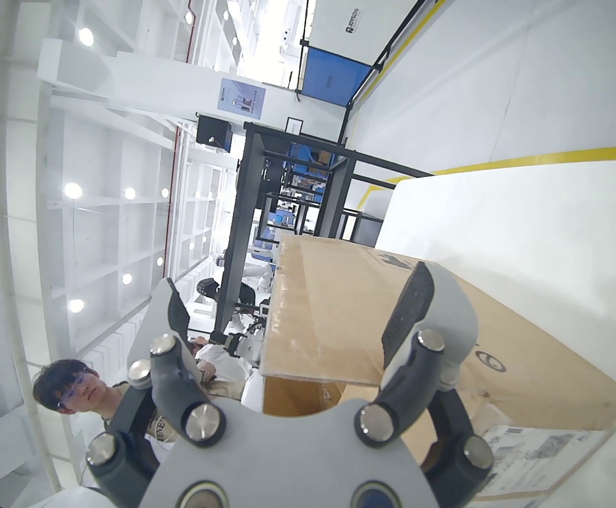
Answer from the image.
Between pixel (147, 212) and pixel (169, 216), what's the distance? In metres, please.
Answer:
Approximately 0.53 metres.
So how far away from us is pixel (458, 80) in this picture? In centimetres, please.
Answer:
Its depth is about 133 centimetres.
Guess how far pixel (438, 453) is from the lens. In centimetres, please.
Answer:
Looks like 7 centimetres.
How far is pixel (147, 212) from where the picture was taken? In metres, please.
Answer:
Close to 4.47 metres.
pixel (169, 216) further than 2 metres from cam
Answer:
Yes.
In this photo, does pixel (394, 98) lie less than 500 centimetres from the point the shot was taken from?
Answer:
Yes.
